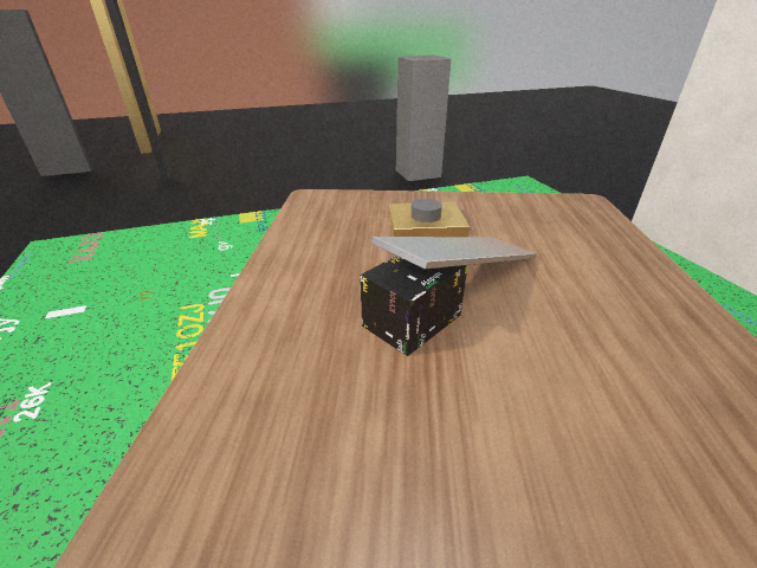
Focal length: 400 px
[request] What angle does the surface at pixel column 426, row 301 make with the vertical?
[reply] 1 deg.
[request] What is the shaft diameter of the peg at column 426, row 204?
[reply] 3 centimetres.
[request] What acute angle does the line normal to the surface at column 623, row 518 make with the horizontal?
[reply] 90 deg.
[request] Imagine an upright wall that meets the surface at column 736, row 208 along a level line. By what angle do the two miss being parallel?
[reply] 0 deg.
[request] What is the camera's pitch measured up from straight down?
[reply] 56 deg.
